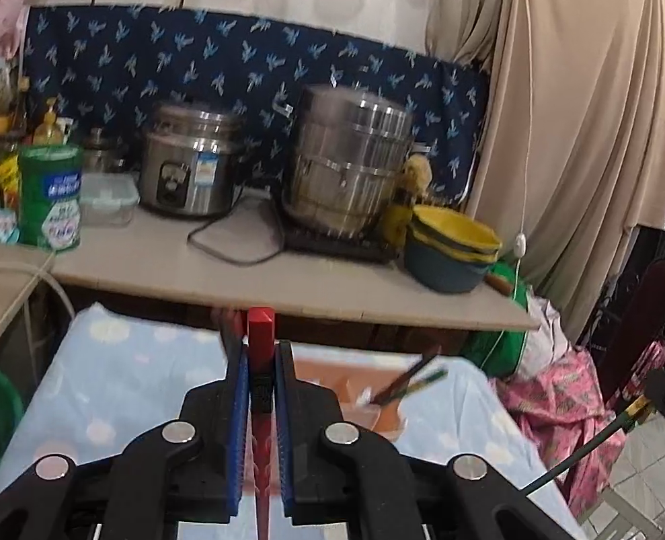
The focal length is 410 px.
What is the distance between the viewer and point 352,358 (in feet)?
2.161

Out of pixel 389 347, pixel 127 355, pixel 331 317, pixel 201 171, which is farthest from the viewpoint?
pixel 389 347

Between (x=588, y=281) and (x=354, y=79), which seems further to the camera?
(x=588, y=281)

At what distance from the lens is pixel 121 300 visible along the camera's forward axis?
651 millimetres

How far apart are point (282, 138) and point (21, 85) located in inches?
30.07

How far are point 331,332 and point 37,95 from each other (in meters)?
1.074

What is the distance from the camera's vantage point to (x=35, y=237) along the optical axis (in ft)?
1.926

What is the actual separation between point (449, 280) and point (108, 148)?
917 mm

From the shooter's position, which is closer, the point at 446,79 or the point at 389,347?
the point at 389,347

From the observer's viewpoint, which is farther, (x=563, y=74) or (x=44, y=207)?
(x=563, y=74)

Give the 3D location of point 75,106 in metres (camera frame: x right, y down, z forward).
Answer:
(-0.744, -0.483, 0.978)

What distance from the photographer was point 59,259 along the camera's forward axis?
61.8 cm

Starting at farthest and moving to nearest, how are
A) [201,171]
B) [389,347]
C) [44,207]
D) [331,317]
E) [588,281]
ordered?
[588,281]
[389,347]
[201,171]
[331,317]
[44,207]

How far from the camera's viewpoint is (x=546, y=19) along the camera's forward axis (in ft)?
3.293

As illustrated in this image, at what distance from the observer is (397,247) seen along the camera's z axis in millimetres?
1098

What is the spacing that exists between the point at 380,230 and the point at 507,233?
21.64 inches

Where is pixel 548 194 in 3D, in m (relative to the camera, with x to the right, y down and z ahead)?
(0.749, -0.239, 1.265)

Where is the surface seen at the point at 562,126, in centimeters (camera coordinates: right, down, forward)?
(77.6, -44.3, 115.2)

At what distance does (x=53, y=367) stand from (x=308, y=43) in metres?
1.026

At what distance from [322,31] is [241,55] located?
242mm

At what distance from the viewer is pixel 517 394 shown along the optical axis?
100.8 cm

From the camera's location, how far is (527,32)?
1024 mm

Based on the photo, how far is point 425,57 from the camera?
1.144m
